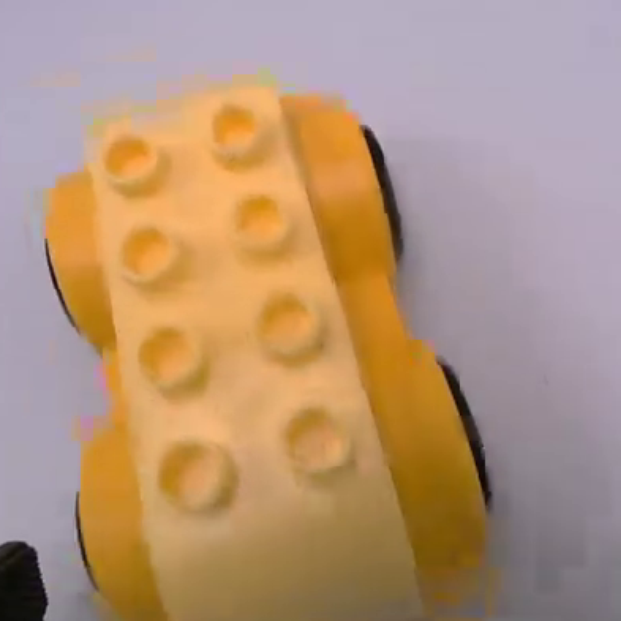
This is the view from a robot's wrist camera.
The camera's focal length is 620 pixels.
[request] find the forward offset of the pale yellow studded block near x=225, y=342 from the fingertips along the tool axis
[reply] 5 millimeters along the approach axis.
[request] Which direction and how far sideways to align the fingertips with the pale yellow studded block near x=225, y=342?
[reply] Around 16 millimeters left.
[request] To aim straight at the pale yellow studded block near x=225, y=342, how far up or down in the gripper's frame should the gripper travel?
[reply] A correction of 37 millimeters up.
